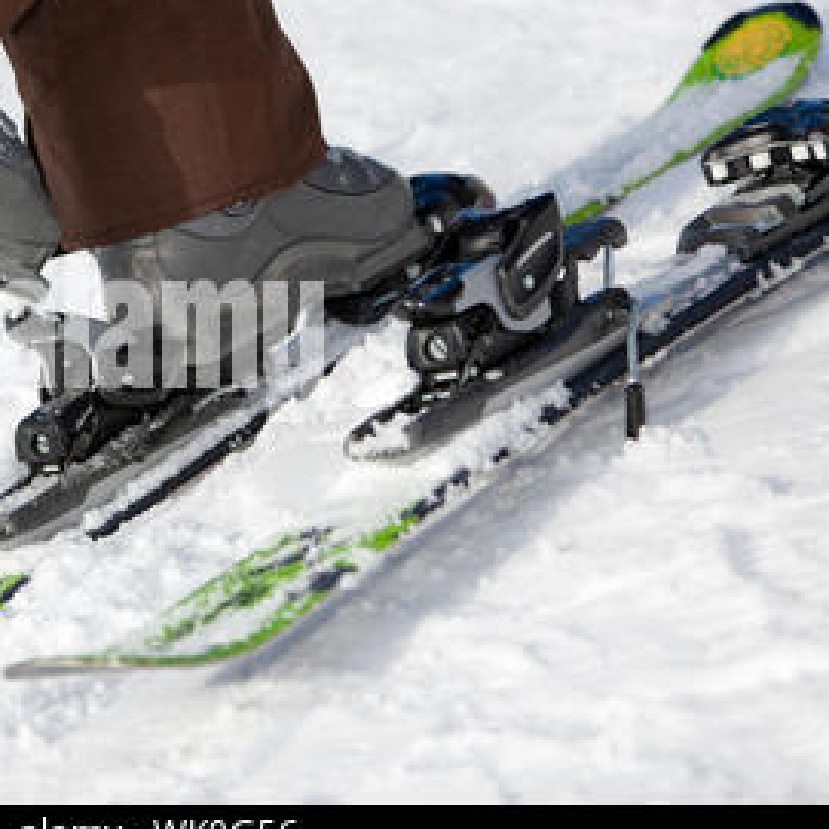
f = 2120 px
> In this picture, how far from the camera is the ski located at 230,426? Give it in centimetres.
138.5 cm.
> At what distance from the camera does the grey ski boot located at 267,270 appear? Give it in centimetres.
139.3 cm.
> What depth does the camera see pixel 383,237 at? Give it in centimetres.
146.8 cm.
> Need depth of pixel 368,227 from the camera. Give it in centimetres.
145.4 cm.
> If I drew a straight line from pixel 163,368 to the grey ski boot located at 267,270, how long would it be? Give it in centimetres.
9.4 cm.
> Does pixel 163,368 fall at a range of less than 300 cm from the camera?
Yes.
